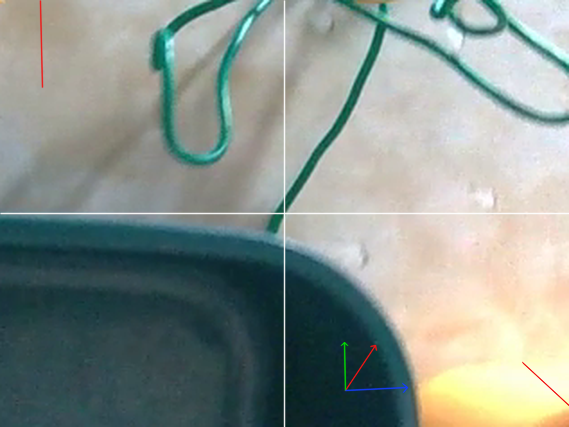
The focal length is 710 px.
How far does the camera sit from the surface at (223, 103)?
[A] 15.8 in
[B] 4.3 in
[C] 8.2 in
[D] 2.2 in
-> C
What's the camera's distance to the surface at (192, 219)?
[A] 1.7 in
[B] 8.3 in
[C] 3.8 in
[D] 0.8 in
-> B
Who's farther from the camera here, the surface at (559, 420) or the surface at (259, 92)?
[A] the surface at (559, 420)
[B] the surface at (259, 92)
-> B
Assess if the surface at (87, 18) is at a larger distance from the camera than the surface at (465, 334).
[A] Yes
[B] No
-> B
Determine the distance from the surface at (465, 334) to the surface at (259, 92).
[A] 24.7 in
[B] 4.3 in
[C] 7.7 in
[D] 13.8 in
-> B
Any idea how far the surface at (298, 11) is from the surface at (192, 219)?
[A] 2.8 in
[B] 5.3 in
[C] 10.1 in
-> A
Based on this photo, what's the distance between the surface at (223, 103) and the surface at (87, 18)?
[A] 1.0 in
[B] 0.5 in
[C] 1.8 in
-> C
